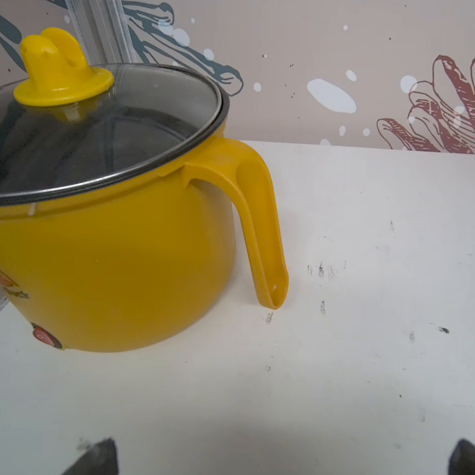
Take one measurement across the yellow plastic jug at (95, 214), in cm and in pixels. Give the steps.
Real size: about 16.3 cm
Edge pixels: (9, 299), (223, 90)
Size in pixels = sqrt((223 - 9)^2 + (299 - 90)^2) = 299 px
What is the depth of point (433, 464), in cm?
17.3
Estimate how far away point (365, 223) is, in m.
0.315
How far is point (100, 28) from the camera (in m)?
0.384
